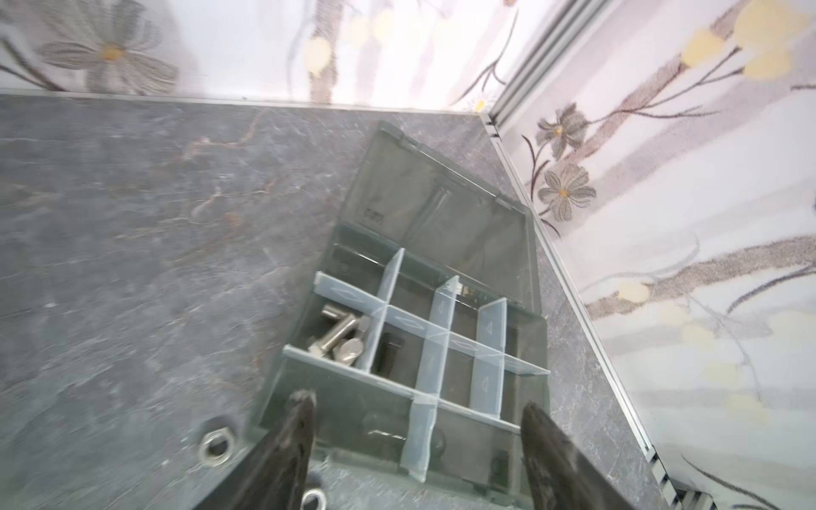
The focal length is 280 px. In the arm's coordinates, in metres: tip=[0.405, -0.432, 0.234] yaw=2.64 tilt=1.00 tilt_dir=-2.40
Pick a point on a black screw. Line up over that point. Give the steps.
Black screw: pixel (390, 349)
Where the gripper would land: (311, 407)
Offset right in the picture ≈ 0.077 m
Offset up in the picture ≈ 0.053 m
Picture right, in the arm's axes = (cos(yaw), sin(yaw)) = (cos(2.64), sin(2.64)) = (-0.877, 0.481)
Picture up, in the arm's axes = (-sin(yaw), cos(yaw)) = (-0.481, -0.877)
Move = offset right * picture right + offset up * picture up = 0.077 * (-0.877, 0.481) + 0.053 * (-0.481, -0.877) = (-0.093, -0.009) m
Target = tip + move = (0.405, -0.432) + (-0.093, -0.009) = (0.312, -0.441) m
Distance to move = sqrt((-0.093)^2 + (-0.009)^2) = 0.093 m
Lined up to begin with (within 0.02 m)? 0.093 >= 0.02, so no
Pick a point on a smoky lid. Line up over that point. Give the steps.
Smoky lid: pixel (441, 203)
Where the gripper would land: (311, 407)
Offset right in the picture ≈ 0.151 m
Offset up in the picture ≈ 0.259 m
Picture right, in the arm's axes = (cos(yaw), sin(yaw)) = (cos(2.64), sin(2.64)) = (-0.877, 0.481)
Picture up, in the arm's axes = (-sin(yaw), cos(yaw)) = (-0.481, -0.877)
Move = offset right * picture right + offset up * picture up = 0.151 * (-0.877, 0.481) + 0.259 * (-0.481, -0.877) = (-0.257, -0.155) m
Target = tip + move = (0.405, -0.432) + (-0.257, -0.155) = (0.148, -0.587) m
Distance to move = sqrt((-0.257)^2 + (-0.155)^2) = 0.300 m
Lined up to begin with (within 0.02 m)? 0.300 >= 0.02, so no
